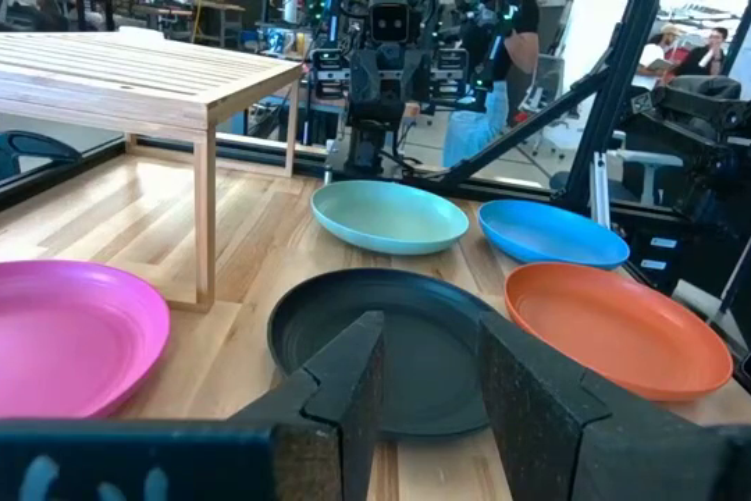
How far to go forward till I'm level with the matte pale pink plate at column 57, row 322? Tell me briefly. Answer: Close to 19.0 cm.
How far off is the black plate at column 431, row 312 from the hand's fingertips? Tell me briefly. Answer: 30.6 cm in a straight line.
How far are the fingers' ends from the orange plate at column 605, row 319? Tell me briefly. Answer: Roughly 40.4 cm.
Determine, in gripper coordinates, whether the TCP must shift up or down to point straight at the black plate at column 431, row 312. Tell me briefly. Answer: Move the gripper down.
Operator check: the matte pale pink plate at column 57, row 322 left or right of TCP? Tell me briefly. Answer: Looks like left.
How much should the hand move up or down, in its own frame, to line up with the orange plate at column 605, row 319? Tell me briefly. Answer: It's 16.2 cm down in the gripper's frame.
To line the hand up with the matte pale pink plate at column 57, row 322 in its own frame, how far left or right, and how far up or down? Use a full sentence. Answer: It's 25.7 cm left and 10.1 cm down in the gripper's frame.
